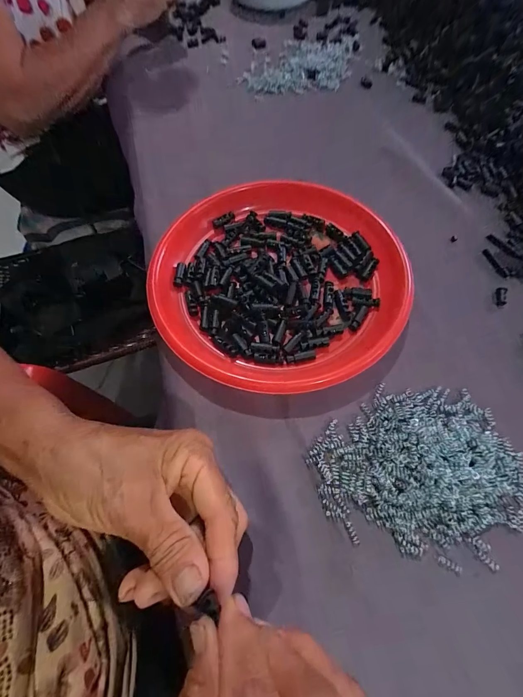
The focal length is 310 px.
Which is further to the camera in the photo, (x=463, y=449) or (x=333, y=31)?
(x=333, y=31)

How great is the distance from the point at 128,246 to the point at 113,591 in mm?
457

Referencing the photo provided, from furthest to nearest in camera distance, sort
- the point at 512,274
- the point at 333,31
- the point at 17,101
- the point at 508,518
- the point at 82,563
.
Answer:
the point at 333,31
the point at 17,101
the point at 512,274
the point at 82,563
the point at 508,518

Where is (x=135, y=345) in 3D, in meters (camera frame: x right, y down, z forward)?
(-0.190, -0.004, 0.474)

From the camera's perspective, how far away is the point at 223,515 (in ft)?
0.536

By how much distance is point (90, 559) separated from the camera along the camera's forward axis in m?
0.240

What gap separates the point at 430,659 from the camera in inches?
7.34

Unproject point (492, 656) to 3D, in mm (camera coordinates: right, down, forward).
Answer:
(138, 184, 187)

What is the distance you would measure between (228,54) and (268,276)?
0.436 meters

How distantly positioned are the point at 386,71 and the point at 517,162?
0.861 feet

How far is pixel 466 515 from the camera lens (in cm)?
20.8

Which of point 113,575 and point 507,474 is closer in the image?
point 507,474

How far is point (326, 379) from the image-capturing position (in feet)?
0.779

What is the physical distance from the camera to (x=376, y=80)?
1.554 feet

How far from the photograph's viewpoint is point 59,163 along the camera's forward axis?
0.561 m

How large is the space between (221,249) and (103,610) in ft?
1.015

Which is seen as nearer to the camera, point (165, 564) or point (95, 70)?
point (165, 564)

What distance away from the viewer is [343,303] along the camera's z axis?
0.283 meters

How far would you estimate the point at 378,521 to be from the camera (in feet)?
0.698

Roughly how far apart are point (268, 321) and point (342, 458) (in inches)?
4.89

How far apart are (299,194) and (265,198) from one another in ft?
0.120

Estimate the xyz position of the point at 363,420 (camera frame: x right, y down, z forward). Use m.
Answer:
(0.079, 0.055, 0.243)

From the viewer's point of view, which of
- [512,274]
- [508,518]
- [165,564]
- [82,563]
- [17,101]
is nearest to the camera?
[165,564]
